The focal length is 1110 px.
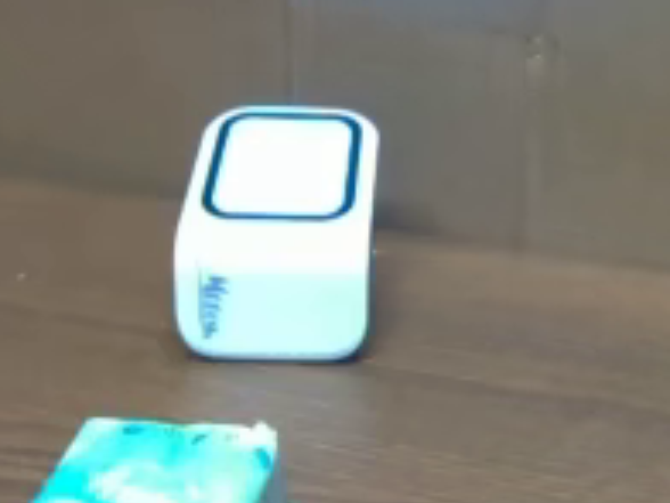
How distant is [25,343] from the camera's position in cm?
55.6

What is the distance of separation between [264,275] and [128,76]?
0.265 metres

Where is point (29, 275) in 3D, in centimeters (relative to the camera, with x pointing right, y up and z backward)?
(-16.3, -1.4, -62.9)

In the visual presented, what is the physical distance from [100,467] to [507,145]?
421 mm

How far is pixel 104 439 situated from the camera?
0.886 feet

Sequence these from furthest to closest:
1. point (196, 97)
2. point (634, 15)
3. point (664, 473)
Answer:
point (196, 97)
point (634, 15)
point (664, 473)

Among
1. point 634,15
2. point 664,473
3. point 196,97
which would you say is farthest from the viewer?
point 196,97

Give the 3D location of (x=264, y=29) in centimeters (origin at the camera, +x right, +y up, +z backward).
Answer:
(-3.9, 13.1, -67.3)

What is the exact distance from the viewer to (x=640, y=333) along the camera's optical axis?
0.548m

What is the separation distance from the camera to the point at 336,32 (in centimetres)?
65.4

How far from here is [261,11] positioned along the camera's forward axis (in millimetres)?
671

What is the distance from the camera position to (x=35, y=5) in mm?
740

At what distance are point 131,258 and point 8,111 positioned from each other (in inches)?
7.70

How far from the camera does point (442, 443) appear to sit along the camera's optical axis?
46.3 cm

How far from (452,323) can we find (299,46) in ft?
0.671

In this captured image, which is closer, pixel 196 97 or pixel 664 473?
pixel 664 473

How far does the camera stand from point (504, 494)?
1.403 feet

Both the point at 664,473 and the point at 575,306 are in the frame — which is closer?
the point at 664,473

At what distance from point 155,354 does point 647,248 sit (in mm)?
281

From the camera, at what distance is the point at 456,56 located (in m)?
0.629

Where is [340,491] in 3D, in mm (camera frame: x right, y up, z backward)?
(3, -94, -435)

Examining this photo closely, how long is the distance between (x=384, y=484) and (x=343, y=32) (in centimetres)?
30.8
